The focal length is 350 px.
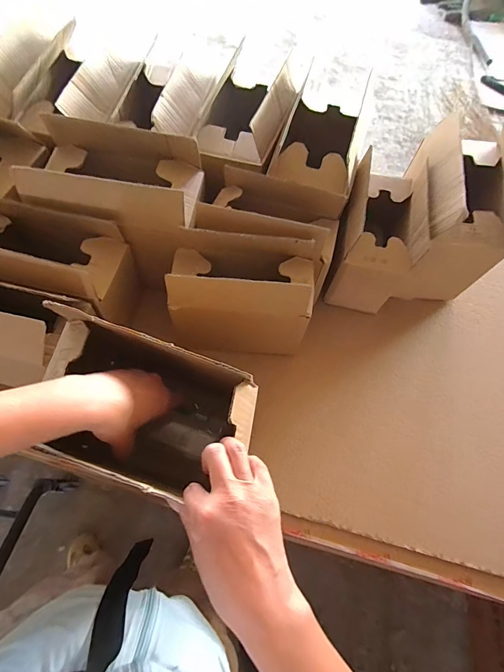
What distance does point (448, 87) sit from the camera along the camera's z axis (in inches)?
85.34

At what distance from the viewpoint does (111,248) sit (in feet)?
1.620

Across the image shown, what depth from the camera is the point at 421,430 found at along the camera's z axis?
55.7cm

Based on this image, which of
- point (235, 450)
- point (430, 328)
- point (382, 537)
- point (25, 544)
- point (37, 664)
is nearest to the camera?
point (235, 450)

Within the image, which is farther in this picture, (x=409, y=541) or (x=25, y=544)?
(x=25, y=544)

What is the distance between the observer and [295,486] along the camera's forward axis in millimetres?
510

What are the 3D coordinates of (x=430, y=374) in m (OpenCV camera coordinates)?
(0.306, 0.065, 0.601)

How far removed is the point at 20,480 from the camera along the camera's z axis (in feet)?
3.764

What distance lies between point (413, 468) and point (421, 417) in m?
0.087

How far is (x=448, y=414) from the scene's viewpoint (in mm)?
576

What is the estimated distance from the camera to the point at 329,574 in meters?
1.125

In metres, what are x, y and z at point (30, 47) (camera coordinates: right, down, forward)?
(-0.361, -0.471, 0.572)

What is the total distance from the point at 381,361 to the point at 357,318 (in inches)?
3.30

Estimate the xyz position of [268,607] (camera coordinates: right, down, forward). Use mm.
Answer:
(11, 185, 238)

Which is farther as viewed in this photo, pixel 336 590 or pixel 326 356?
pixel 336 590

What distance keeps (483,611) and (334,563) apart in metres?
0.432

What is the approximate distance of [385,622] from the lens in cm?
110.7

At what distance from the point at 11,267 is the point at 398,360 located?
0.593 meters

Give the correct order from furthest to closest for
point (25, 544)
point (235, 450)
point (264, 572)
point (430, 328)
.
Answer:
point (25, 544) > point (430, 328) > point (235, 450) > point (264, 572)

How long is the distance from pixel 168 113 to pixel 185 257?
23.3 centimetres

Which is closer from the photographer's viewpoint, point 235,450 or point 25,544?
point 235,450

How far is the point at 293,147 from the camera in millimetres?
547

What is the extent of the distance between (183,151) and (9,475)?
45.79 inches
